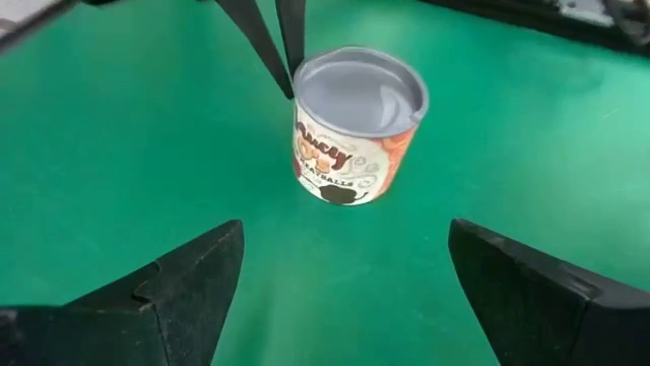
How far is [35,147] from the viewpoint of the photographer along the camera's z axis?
18.6cm

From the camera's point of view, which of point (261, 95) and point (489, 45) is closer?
point (261, 95)

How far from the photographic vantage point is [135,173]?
18.4 cm

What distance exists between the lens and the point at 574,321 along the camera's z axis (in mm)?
61

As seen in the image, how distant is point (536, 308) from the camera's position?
2.76 inches

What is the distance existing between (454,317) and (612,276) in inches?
3.88

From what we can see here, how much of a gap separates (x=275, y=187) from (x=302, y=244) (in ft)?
0.123

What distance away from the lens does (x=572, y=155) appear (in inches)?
8.99

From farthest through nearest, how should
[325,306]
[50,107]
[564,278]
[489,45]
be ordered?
[489,45] > [50,107] > [325,306] > [564,278]

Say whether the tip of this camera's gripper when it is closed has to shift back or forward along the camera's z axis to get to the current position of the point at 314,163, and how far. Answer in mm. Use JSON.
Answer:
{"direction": "forward", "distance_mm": 56}

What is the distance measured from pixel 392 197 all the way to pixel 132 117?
0.168 metres

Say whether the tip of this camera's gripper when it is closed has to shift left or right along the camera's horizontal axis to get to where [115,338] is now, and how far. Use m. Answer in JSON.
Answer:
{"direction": "left", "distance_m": 0.042}

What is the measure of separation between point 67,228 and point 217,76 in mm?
134

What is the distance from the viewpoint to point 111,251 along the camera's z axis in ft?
0.516

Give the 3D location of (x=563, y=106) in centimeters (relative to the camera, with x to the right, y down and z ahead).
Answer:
(19.1, -6.0, 25.8)

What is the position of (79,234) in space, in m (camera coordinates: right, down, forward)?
(-0.119, 0.026, 0.160)

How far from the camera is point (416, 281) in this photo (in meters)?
0.165

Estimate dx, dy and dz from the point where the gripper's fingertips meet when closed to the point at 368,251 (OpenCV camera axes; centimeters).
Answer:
(1.3, 1.8, 6.2)

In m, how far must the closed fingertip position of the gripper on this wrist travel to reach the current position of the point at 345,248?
0.064

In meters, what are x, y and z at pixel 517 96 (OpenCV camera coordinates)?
(0.155, -0.068, 0.260)

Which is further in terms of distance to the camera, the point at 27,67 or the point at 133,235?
the point at 27,67

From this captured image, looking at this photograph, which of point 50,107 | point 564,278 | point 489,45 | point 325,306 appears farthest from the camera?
point 489,45

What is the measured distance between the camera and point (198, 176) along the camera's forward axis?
0.187 m

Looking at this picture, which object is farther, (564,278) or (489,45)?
(489,45)

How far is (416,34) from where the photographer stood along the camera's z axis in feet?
0.973

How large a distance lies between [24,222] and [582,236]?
0.300 m

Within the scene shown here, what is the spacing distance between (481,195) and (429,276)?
67 mm
